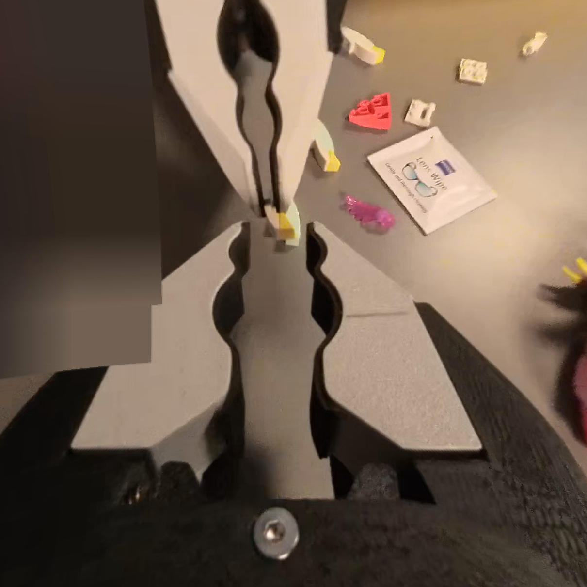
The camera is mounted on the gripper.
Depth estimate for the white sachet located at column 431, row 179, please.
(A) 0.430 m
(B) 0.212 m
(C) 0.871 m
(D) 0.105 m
B
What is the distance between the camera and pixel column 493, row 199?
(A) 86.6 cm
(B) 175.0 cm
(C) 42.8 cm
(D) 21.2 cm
D
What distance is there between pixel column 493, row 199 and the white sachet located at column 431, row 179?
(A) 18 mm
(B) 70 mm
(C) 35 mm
C
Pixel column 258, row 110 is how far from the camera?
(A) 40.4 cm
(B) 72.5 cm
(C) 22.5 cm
C
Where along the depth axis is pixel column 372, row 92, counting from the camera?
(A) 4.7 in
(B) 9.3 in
B
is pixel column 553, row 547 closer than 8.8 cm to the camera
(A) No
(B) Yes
B
